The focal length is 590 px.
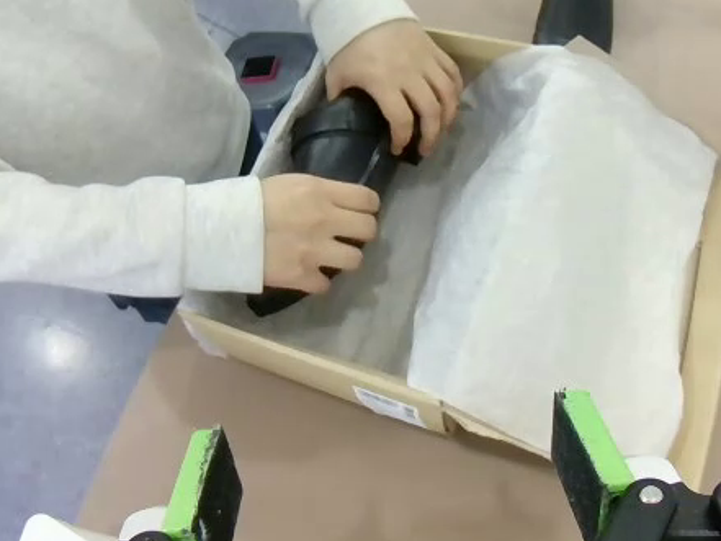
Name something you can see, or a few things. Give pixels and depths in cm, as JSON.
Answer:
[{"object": "box", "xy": [716, 290], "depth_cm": 45.6}]

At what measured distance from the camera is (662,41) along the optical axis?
0.62 m

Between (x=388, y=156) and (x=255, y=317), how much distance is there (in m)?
0.19

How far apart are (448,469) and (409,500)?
0.04m

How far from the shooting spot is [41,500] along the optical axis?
1.54 m

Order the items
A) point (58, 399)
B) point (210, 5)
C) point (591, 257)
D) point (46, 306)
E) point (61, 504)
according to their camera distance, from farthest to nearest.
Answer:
point (210, 5)
point (46, 306)
point (58, 399)
point (61, 504)
point (591, 257)

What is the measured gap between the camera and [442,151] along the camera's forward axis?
1.976ft

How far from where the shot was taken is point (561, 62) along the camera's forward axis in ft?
1.56

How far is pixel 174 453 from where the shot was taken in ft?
1.70

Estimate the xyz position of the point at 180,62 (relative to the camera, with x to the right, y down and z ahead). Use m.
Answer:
(-0.183, -0.206, 0.554)

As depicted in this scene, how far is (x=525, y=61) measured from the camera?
1.606 feet

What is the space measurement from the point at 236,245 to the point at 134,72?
22.0cm

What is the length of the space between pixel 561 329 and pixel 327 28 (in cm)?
31.5

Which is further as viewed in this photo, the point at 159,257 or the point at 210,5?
the point at 210,5

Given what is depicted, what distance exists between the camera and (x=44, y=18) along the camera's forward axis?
1.322 ft

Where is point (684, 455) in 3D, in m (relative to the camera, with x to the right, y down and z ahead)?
(0.255, 0.151, 0.409)

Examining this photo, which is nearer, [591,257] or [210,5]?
[591,257]

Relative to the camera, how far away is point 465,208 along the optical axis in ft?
1.45
